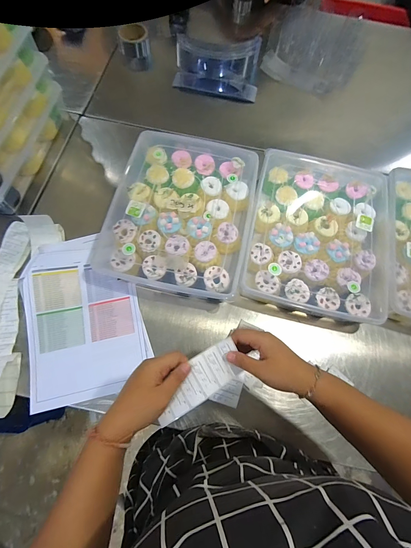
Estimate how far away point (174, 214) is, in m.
0.567
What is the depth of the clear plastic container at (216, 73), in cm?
82.0
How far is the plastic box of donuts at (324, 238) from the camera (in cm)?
60.1
